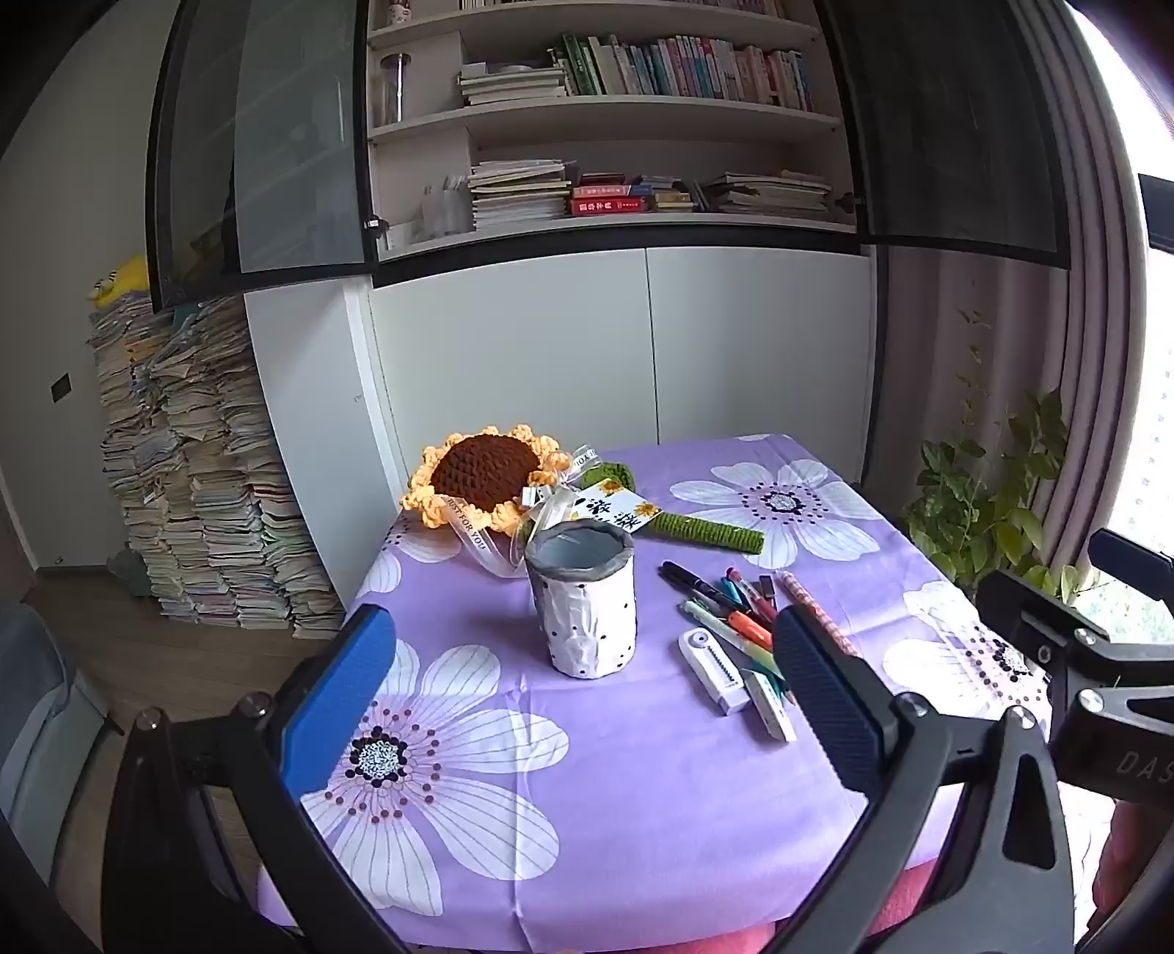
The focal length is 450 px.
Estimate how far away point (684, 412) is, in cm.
87.5
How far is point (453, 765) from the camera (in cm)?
24.1
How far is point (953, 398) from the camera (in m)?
0.670
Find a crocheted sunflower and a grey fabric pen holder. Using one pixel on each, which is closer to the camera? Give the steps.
Crocheted sunflower: at (486, 468), depth ≈ 49.3 cm
Grey fabric pen holder: at (585, 594), depth ≈ 27.0 cm
Compare the depths: 27.0 < 49.3
Answer: grey fabric pen holder
